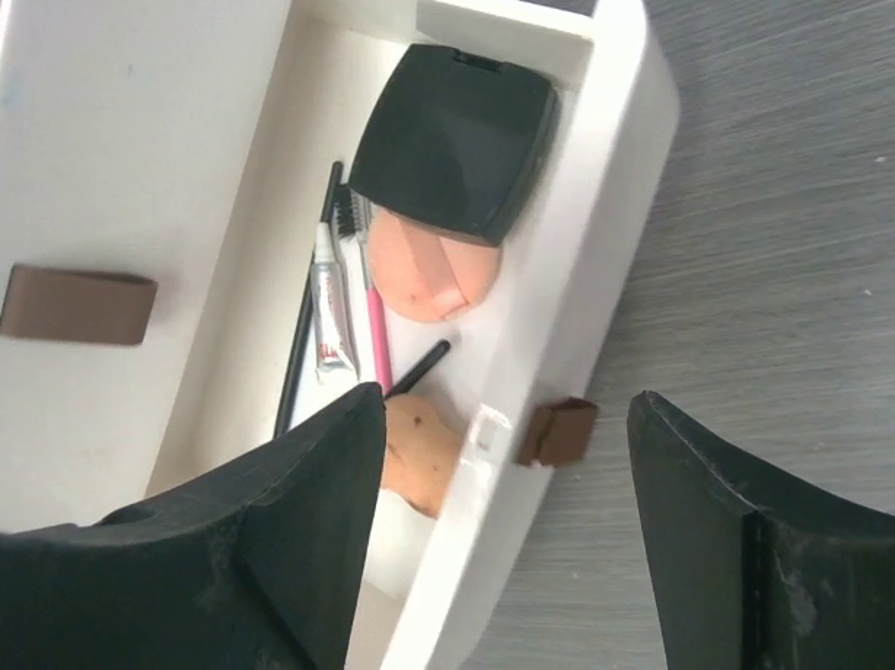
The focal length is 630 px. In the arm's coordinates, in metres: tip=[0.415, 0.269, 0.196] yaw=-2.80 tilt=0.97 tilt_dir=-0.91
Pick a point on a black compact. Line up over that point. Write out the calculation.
Black compact: pixel (458, 134)
Going straight down, the gripper lands at: (659, 373)
Offset right in the image ≈ -0.048 m
Offset up in the image ≈ 0.089 m
Image right, in the arm's axes = (cos(yaw), sin(yaw)) = (cos(-2.80), sin(-2.80)) = (-0.942, -0.335)
Image up, in the arm's axes = (-sin(yaw), cos(yaw)) = (0.335, -0.942)
Move = offset right × image right + offset up × image up = -0.048 × (-0.942, -0.335) + 0.089 × (0.335, -0.942) = (0.075, -0.068) m
Goal = tip + move = (0.415, 0.269) + (0.075, -0.068) = (0.490, 0.201) m
Distance to move = √(0.075² + (-0.068)²) = 0.101 m
Lined up before moving (within 0.02 m)? 0.101 ≥ 0.02, so no
